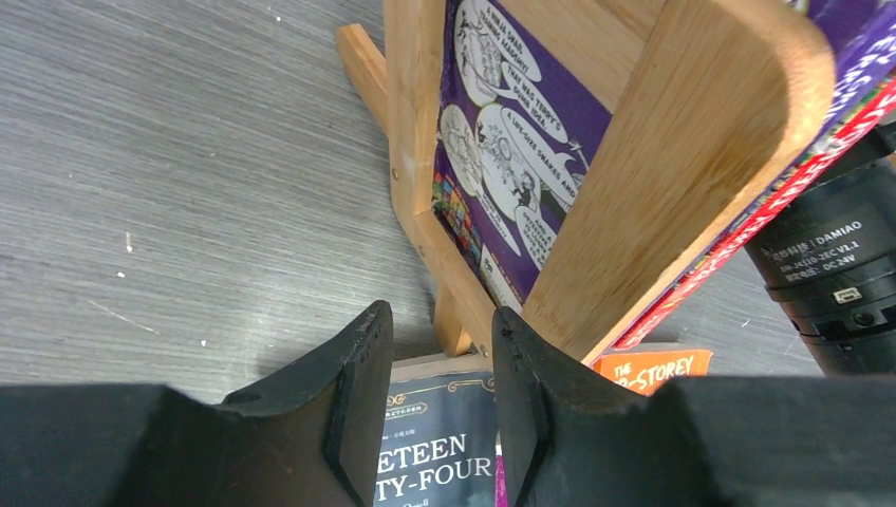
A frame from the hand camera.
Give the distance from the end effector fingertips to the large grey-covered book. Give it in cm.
~17.0 cm
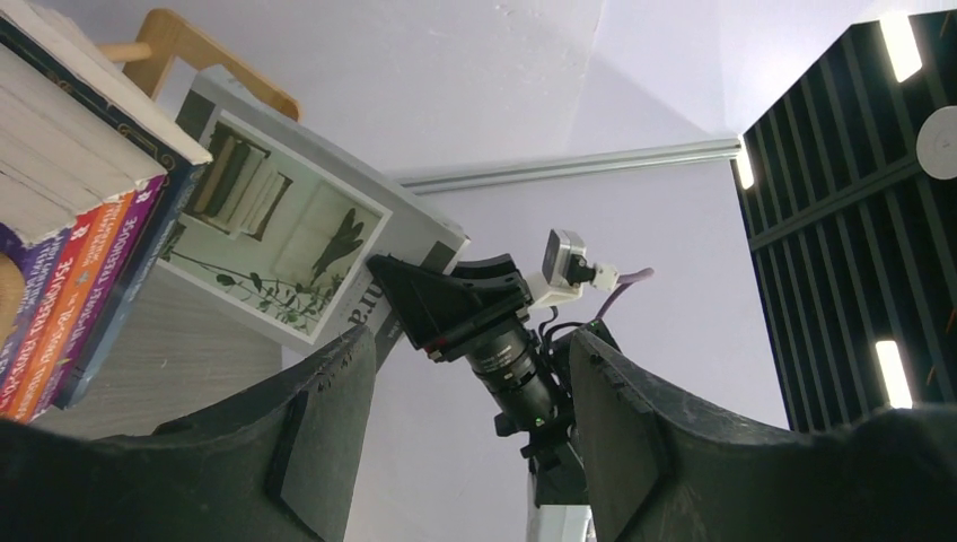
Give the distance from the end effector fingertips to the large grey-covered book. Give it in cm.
~26.1 cm
